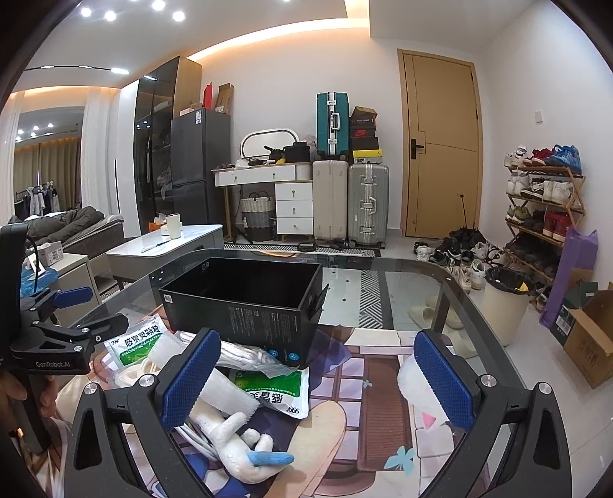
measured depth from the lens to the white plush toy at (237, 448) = 4 inches
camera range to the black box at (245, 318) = 8 inches
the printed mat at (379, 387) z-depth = 8 inches
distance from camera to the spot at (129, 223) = 95 inches
